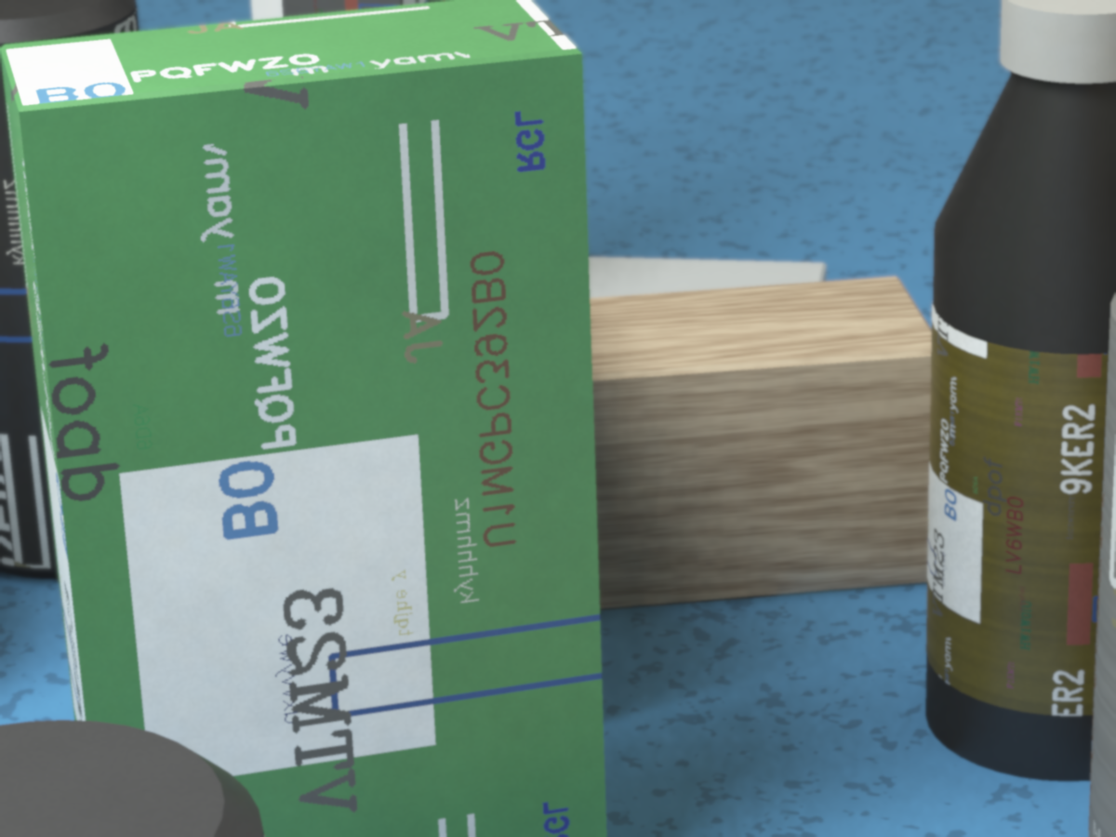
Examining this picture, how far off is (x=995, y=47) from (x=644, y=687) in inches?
19.55

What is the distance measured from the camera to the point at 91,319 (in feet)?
1.570

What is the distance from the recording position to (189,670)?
0.507 metres

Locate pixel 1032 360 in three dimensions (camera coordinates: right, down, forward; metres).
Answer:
(0.089, -0.011, 0.555)

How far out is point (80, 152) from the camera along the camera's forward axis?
18.41 inches

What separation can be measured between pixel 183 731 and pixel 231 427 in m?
0.057

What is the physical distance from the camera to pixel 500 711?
525mm

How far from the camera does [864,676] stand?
632mm

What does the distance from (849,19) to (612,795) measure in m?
0.573

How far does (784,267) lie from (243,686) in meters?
0.302

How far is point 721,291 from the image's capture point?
685mm

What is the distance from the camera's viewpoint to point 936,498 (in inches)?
23.13

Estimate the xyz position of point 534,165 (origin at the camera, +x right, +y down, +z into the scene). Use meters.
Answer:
(-0.004, -0.042, 0.487)

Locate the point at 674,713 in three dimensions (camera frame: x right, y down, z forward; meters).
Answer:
(0.024, 0.062, 0.619)

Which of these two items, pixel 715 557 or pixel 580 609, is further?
pixel 715 557

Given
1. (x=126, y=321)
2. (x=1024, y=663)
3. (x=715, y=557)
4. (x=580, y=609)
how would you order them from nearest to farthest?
1. (x=126, y=321)
2. (x=580, y=609)
3. (x=1024, y=663)
4. (x=715, y=557)

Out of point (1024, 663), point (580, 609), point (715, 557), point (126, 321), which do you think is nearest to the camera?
point (126, 321)

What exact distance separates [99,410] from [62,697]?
0.165 metres

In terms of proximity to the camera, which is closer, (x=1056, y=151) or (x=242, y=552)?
(x=242, y=552)

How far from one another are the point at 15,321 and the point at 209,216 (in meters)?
0.193

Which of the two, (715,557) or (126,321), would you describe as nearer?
(126,321)

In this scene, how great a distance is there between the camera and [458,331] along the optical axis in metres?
0.495

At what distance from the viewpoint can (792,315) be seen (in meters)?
0.670
